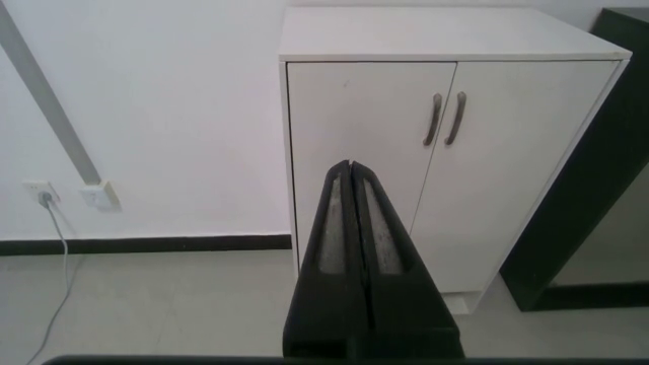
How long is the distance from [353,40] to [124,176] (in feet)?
2.202

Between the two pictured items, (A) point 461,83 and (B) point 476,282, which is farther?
(B) point 476,282

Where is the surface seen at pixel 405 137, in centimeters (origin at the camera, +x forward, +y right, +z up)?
(48.9, 12.1, 7.4)

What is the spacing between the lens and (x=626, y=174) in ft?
1.836

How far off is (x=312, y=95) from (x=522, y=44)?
29.0cm

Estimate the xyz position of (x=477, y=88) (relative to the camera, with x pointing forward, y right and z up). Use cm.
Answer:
(44.5, 20.8, 13.3)

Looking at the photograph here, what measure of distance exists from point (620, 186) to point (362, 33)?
51.9cm

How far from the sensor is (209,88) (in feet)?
2.228

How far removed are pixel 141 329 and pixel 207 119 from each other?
0.559 m

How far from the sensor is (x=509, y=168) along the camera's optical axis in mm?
541

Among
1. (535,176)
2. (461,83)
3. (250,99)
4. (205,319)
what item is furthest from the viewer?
(205,319)

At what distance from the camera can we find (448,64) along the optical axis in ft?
1.379

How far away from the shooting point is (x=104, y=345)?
0.801 m

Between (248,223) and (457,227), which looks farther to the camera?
(248,223)

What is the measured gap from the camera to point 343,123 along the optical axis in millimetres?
464

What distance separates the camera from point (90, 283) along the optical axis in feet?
3.020

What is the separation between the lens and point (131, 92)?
0.676m

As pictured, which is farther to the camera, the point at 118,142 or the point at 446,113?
the point at 118,142

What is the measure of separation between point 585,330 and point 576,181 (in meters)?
0.467

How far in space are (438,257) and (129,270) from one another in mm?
846

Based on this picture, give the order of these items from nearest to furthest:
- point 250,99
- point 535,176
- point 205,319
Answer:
point 535,176
point 250,99
point 205,319

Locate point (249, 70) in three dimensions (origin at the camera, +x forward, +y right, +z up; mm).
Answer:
(659, -145, 233)

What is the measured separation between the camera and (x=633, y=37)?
1.833 ft
